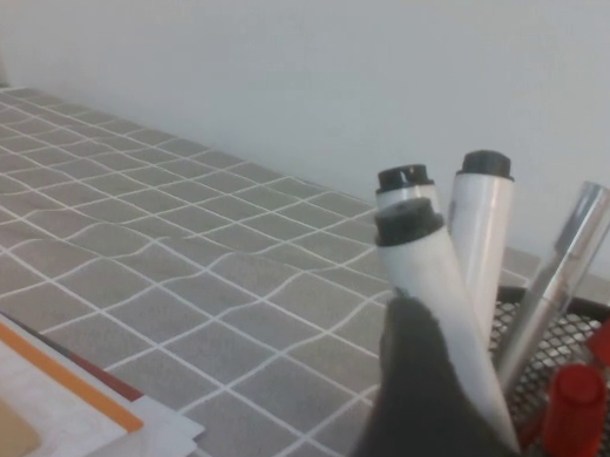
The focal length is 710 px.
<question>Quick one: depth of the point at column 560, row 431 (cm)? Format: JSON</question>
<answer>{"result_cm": 13.8}</answer>
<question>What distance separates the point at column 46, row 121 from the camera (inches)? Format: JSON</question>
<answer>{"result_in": 29.6}</answer>
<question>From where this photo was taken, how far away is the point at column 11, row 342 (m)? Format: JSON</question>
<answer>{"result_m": 0.307}</answer>
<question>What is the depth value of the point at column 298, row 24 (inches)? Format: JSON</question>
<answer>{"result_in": 23.7}</answer>
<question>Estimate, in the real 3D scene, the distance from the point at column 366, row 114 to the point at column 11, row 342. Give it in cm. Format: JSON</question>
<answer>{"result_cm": 36.1}</answer>
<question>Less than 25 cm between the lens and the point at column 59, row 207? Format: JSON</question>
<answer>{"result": false}</answer>
